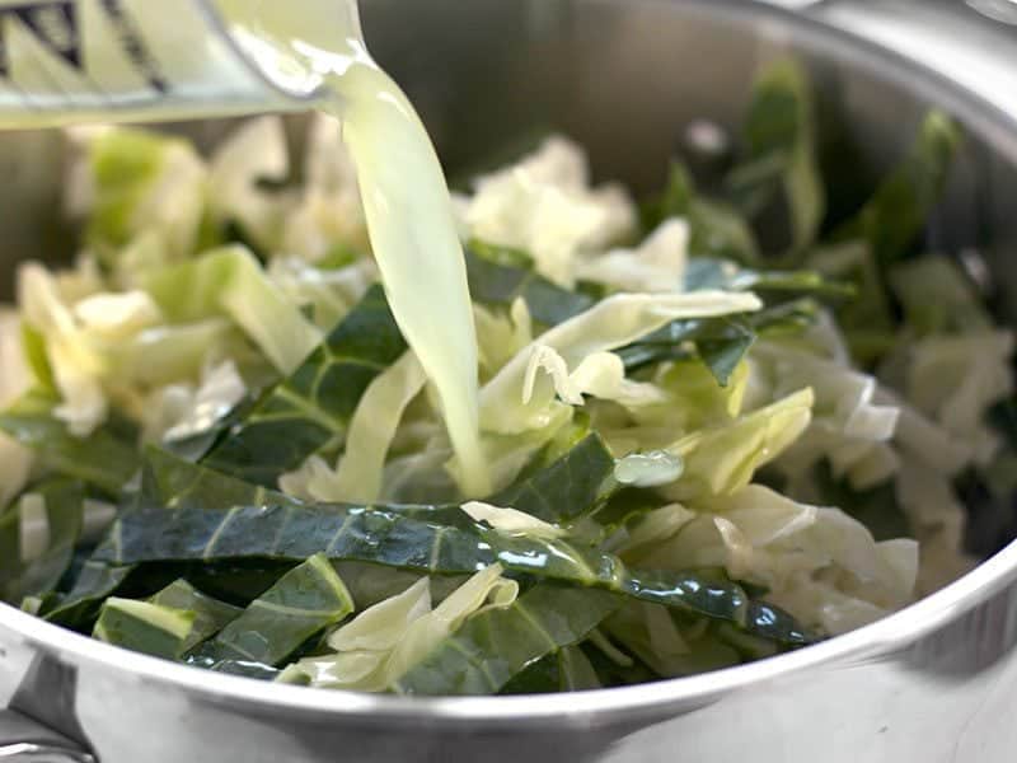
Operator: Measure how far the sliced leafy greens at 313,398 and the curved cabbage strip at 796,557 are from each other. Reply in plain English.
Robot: I get 12.7 centimetres.
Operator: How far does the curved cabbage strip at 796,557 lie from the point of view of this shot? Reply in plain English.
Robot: Roughly 52.7 centimetres from the viewpoint.
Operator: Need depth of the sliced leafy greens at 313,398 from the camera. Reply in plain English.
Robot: Somewhere near 56.0 centimetres.
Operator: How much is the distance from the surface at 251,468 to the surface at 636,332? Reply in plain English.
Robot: It's about 10.3 centimetres.
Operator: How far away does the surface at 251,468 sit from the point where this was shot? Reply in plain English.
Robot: The depth is 56.1 centimetres.
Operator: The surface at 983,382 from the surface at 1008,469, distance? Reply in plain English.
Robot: Estimated: 2.6 centimetres.
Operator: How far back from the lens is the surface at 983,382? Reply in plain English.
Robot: The camera is 63.7 centimetres from the surface at 983,382.
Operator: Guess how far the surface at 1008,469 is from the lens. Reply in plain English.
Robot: Approximately 63.4 centimetres.
